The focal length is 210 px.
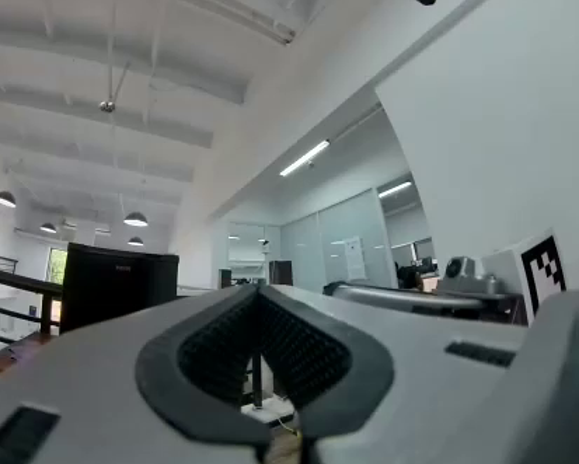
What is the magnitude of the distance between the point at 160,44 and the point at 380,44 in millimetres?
2510

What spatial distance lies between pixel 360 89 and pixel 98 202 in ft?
25.616

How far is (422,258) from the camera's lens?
646.6 cm

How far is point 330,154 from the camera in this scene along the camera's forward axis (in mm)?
3899

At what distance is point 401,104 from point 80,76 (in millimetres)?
4099

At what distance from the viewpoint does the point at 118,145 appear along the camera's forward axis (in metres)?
3.331

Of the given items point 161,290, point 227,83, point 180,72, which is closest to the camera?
point 161,290

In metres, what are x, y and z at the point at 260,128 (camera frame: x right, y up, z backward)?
(-0.317, 1.176, -2.194)

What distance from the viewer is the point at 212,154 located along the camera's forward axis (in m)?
3.605

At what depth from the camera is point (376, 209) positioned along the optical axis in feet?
10.990

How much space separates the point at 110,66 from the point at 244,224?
3.898m

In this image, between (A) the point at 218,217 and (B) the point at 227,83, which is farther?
(A) the point at 218,217

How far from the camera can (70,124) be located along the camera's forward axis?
2.418m

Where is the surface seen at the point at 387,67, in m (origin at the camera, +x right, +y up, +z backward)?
(0.639, 0.948, -1.005)

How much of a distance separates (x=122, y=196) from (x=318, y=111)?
6.282 metres

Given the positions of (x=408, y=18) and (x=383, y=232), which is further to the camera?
(x=383, y=232)

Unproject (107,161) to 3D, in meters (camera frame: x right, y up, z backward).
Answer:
(-4.190, 1.446, -3.620)

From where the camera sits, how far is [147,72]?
1.834 metres

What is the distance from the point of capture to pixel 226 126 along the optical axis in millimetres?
3115

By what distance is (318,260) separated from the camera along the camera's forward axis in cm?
427.1

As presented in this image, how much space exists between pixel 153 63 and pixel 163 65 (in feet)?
0.843

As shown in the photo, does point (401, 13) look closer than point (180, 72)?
Yes

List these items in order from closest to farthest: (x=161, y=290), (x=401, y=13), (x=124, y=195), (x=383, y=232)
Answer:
(x=161, y=290)
(x=401, y=13)
(x=383, y=232)
(x=124, y=195)
